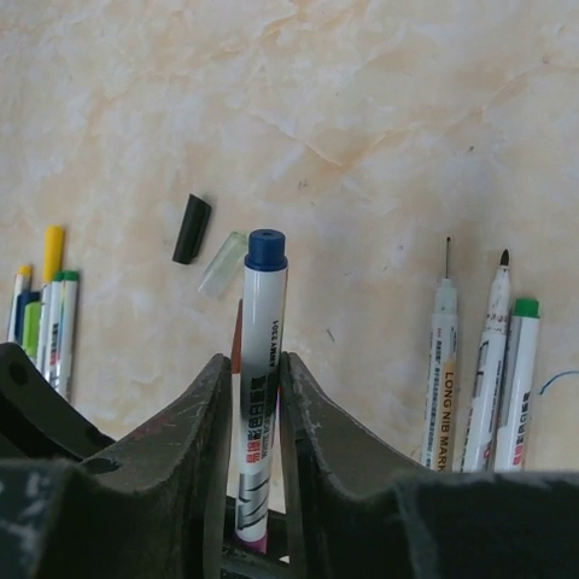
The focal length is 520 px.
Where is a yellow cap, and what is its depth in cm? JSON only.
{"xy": [54, 232], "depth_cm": 38.0}
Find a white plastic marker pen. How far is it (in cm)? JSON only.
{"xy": [264, 259], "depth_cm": 13.3}
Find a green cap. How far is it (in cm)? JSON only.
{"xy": [527, 306], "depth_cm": 21.5}
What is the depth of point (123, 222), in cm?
35.4
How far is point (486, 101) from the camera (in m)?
0.237
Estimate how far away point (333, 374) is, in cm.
26.5
